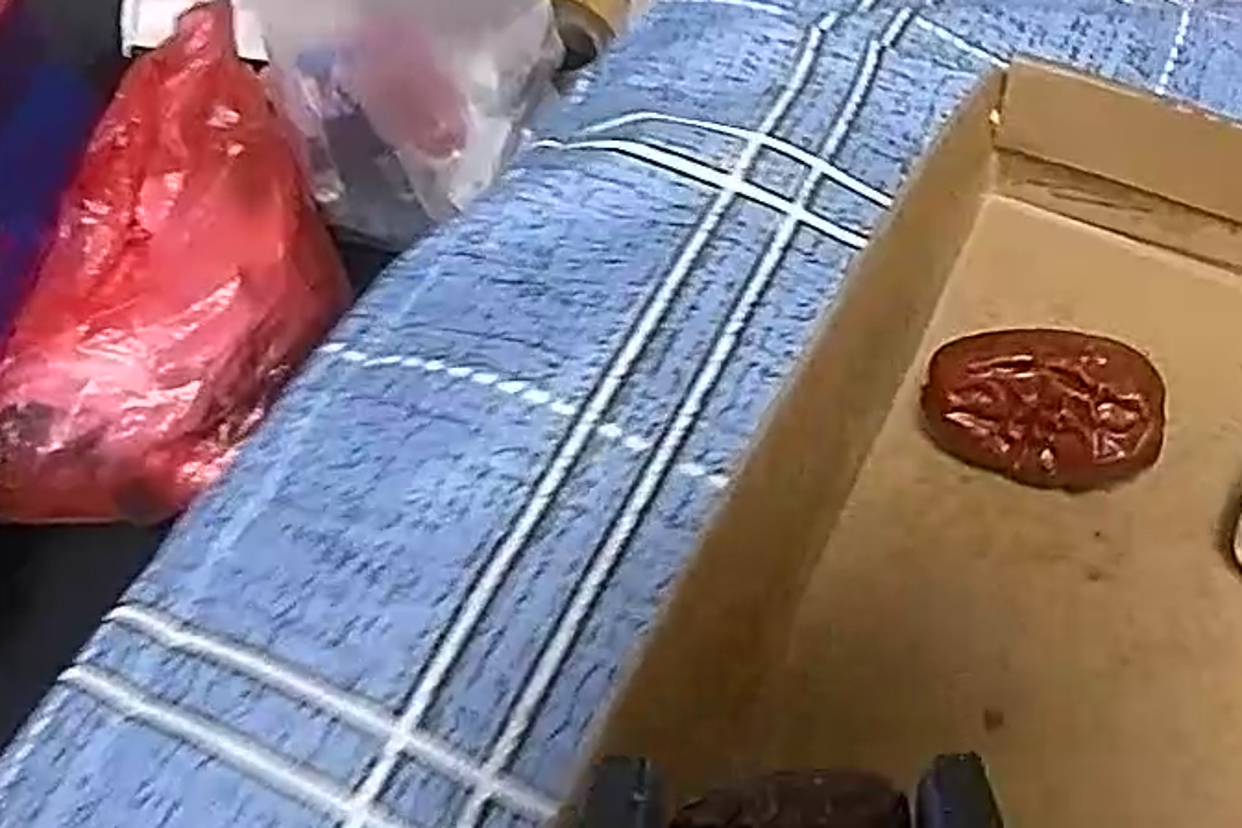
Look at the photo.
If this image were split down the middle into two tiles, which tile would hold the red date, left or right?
right
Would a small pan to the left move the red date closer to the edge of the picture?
yes
